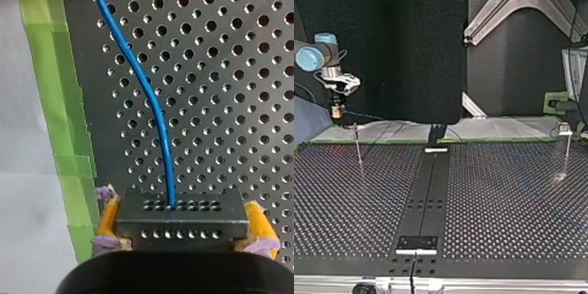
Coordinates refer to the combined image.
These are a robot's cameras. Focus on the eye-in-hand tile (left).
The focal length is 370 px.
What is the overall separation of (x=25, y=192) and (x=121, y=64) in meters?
0.195

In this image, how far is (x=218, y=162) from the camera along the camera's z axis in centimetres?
34.4

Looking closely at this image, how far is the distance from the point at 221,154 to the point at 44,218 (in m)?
0.222

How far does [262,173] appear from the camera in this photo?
33.5cm

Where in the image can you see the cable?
[163,141]

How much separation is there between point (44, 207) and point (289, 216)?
0.871ft

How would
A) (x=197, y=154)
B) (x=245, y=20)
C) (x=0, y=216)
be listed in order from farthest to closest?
(x=0, y=216) → (x=197, y=154) → (x=245, y=20)

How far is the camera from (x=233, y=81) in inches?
11.98

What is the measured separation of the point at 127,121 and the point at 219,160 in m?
0.094

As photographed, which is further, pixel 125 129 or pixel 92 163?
pixel 92 163

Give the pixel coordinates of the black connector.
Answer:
[180, 212]

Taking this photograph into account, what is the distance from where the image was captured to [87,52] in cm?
32.6

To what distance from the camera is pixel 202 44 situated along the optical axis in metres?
0.297

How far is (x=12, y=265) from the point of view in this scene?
489 mm

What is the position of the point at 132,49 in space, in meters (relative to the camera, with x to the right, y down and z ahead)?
(-0.012, -0.082, 0.314)

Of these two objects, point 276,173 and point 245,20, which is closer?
point 245,20

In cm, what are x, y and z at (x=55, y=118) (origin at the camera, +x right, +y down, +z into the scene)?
(-8.7, -2.7, 36.4)

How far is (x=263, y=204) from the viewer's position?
0.350 m

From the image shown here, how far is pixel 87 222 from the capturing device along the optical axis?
0.418m
